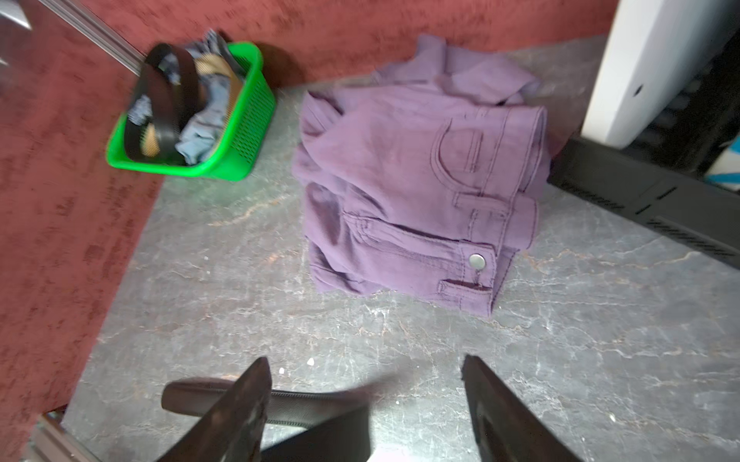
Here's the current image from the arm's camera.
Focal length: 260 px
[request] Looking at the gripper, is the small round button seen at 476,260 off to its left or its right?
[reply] right
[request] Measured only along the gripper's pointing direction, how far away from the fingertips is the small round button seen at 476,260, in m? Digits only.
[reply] 0.180
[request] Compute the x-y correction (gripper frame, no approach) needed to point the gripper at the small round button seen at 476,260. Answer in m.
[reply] 0.121 to the right, then 0.070 down
